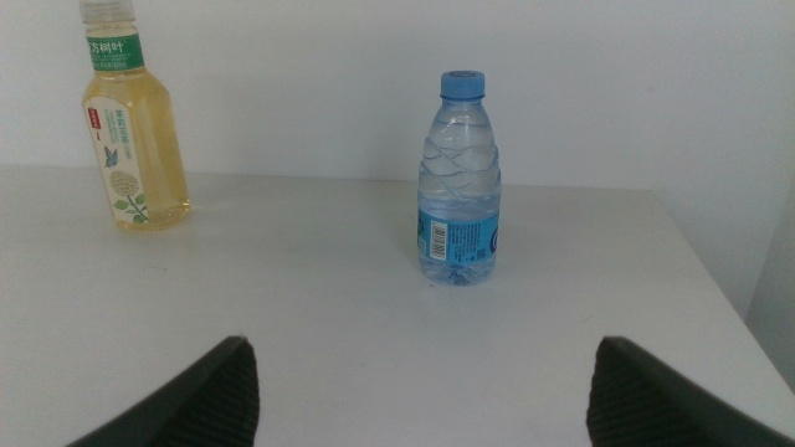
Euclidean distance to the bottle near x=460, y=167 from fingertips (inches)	11.8
